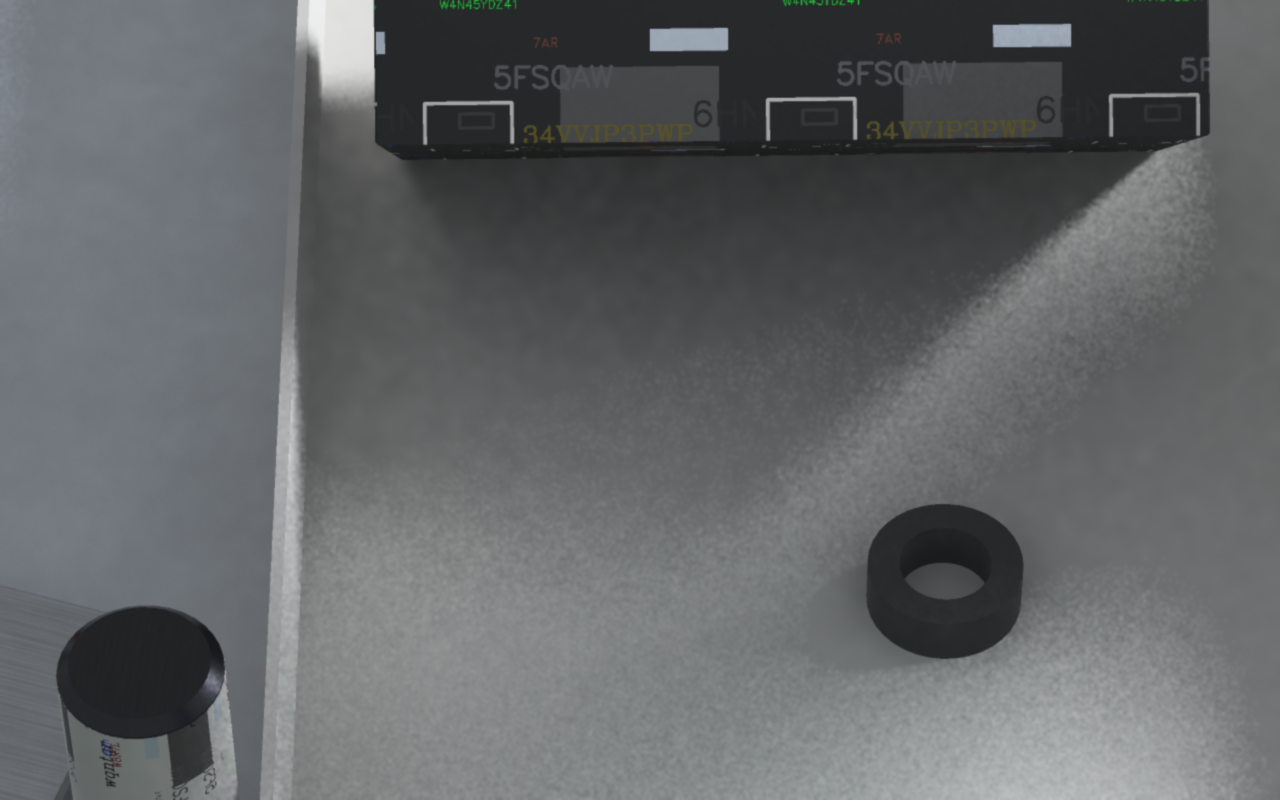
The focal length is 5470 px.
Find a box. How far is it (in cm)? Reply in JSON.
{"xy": [787, 77], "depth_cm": 185.6}
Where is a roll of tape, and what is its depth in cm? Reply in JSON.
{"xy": [944, 617], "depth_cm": 187.2}
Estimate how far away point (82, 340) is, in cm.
198.9
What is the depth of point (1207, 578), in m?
1.907
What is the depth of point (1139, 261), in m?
2.006
